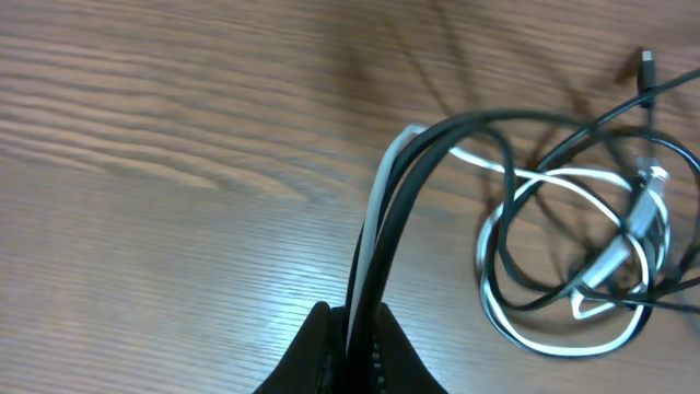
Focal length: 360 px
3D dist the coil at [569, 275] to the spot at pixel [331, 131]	189 millimetres.
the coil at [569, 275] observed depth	242 millimetres.
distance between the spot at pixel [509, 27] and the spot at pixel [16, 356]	412 millimetres.
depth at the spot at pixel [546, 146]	234 millimetres.
